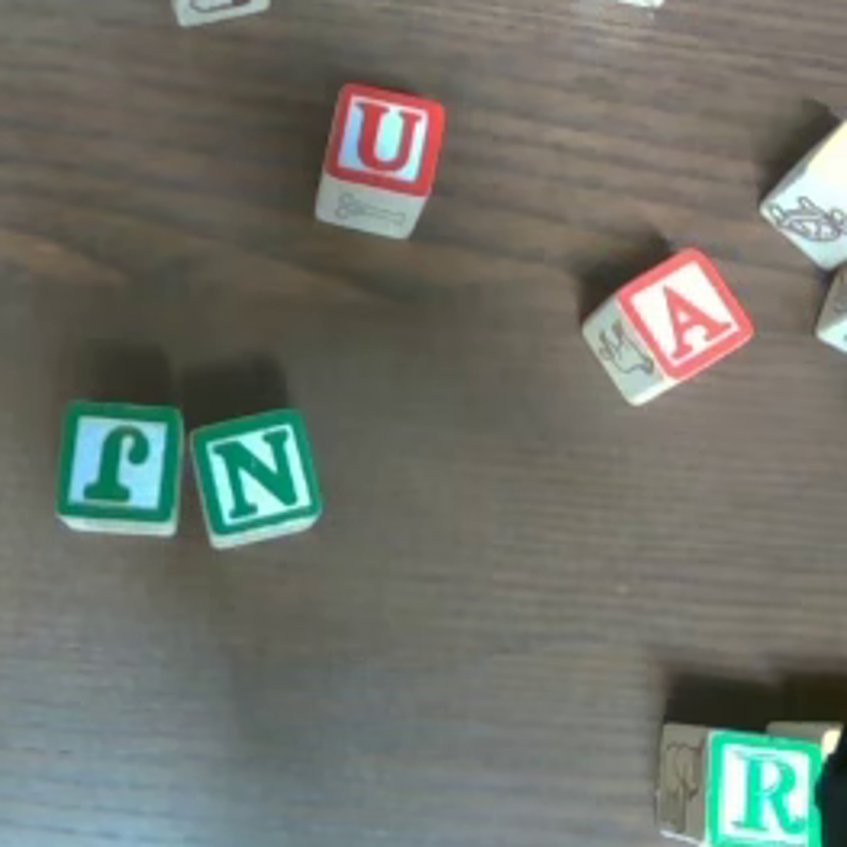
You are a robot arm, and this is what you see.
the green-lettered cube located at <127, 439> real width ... 29 millimetres
